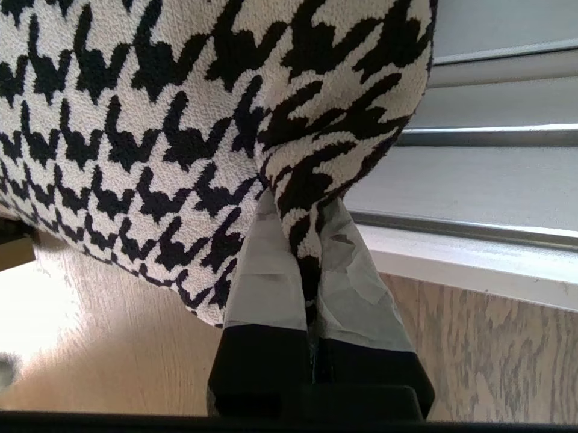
Work out how far the door tracks near (x=525, y=135) is from the camera's viewpoint. Roughly 220 mm.
Depth reading at the spot at (x=478, y=333)? Maybe 265 mm.
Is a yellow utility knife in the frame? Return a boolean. False
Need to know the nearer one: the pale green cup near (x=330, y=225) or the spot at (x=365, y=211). The camera can't see the pale green cup from here.
